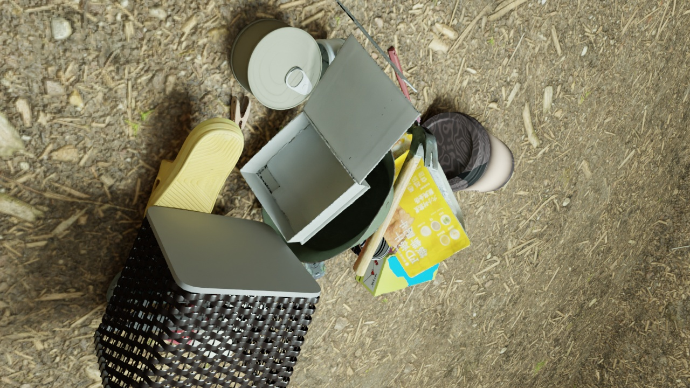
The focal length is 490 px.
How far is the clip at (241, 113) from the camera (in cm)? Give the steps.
Edge pixels: (242, 97), (242, 129)
Physical size parallel to the image plane: about 5.4 cm
Apparent size = 129 - 97 = 32 px
Depth = focal length * physical size / apparent size = 490 * 5.4 / 32 = 82.7 cm
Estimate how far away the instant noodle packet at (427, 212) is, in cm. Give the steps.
Edge pixels: (418, 163), (464, 248)
Physical size parallel to the image plane: about 19.8 cm
Apparent size = sqrt((464 - 418)^2 + (248 - 163)^2) = 97 px
Depth = focal length * physical size / apparent size = 490 * 19.8 / 97 = 100.0 cm
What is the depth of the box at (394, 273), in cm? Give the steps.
Edge pixels: (362, 285), (438, 263)
Physical size parallel to the image plane: about 19.7 cm
Apparent size = sqrt((438 - 362)^2 + (285 - 263)^2) = 79 px
Depth = focal length * physical size / apparent size = 490 * 19.7 / 79 = 122.2 cm
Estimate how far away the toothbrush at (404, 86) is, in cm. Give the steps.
Edge pixels: (390, 46), (418, 122)
Physical size parallel to the image plane: about 16.4 cm
Apparent size = sqrt((418 - 390)^2 + (122 - 46)^2) = 81 px
Depth = focal length * physical size / apparent size = 490 * 16.4 / 81 = 99.2 cm
